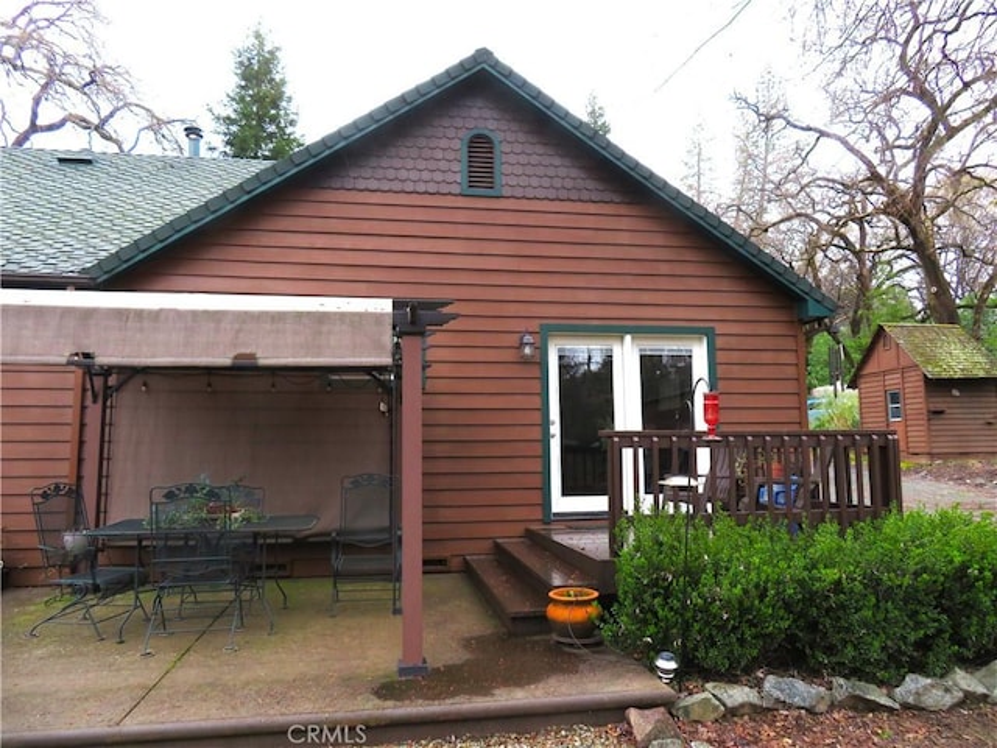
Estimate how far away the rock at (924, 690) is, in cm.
351.4
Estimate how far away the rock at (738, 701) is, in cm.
334.6
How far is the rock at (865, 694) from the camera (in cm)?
344.1
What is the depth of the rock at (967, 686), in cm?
359.6
